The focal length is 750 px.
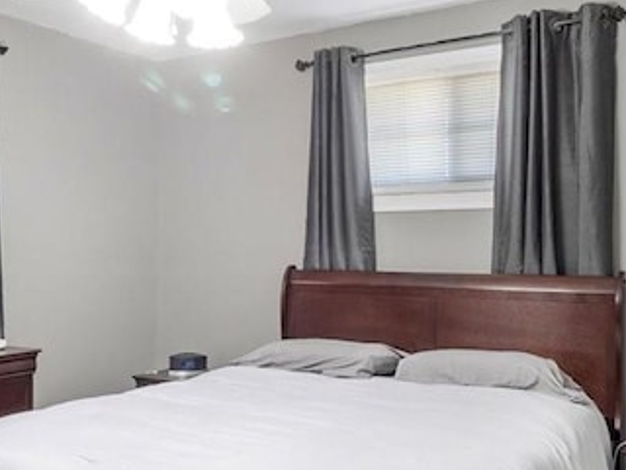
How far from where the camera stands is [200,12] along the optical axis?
2428mm

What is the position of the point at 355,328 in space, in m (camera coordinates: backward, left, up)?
(-4.01, -0.22, -0.50)

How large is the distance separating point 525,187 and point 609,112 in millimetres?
487

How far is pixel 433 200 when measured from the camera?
4.06 metres

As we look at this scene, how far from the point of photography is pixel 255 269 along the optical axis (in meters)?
4.63

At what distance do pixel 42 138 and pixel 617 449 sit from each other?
3.37m

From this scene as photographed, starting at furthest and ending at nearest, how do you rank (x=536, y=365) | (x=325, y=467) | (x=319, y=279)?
1. (x=319, y=279)
2. (x=536, y=365)
3. (x=325, y=467)

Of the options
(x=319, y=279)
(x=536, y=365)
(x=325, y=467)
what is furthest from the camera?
(x=319, y=279)

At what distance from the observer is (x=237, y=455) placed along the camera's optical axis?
2101 mm

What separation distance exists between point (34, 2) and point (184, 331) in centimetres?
219

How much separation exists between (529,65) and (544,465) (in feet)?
6.85

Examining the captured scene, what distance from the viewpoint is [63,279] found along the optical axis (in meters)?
4.37

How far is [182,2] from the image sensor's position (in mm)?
2405

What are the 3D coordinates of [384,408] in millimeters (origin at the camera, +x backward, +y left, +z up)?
(-2816, -264, -652)

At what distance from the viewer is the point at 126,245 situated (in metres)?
4.81

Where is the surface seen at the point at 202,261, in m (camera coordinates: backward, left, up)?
(-4.83, 0.72, -0.18)

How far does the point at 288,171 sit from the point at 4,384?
2.04m

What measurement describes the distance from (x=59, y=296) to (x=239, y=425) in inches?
89.5

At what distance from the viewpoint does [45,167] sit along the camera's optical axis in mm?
4284

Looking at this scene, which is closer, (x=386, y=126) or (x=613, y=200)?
(x=613, y=200)

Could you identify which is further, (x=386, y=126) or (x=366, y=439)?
(x=386, y=126)

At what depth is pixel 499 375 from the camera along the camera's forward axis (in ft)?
10.7

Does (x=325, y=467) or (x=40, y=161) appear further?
(x=40, y=161)
